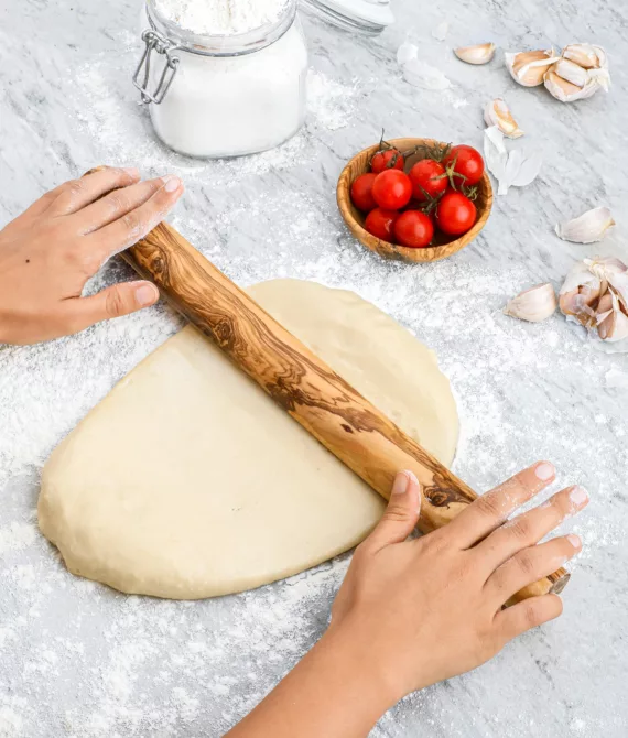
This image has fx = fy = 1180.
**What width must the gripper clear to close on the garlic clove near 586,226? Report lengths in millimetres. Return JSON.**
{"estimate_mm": 22}

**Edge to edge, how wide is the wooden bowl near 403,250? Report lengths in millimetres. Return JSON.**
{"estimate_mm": 102}

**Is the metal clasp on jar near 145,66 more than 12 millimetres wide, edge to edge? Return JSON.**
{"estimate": true}

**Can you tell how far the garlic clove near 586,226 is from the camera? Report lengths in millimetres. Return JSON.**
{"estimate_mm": 838}

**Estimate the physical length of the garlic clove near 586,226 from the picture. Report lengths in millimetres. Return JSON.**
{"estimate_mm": 41}

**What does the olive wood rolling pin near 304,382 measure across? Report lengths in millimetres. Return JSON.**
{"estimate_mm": 37}

